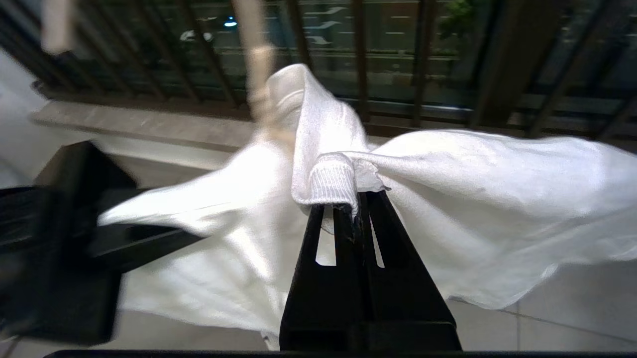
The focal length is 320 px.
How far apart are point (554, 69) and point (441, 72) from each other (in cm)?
21.2

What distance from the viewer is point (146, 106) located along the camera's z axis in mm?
1047

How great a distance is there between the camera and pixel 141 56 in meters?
0.878

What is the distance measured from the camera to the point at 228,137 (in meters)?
0.968

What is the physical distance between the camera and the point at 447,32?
0.611 meters

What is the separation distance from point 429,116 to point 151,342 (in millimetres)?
1046

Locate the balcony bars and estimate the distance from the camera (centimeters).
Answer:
(421, 56), 63.1 centimeters

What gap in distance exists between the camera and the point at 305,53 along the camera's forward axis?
70.7 cm

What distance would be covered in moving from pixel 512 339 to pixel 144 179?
4.454ft

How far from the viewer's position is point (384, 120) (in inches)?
32.55

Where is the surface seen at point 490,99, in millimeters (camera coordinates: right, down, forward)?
(376, -179, 702)

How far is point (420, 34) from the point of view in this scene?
24.77 inches

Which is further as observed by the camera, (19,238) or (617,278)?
(617,278)

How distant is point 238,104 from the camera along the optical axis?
938 mm

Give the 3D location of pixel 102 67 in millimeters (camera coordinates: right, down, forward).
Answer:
(-667, -349, 981)

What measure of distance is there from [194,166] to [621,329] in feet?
4.464

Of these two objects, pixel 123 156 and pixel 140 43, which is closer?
pixel 140 43

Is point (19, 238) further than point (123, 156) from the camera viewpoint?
No
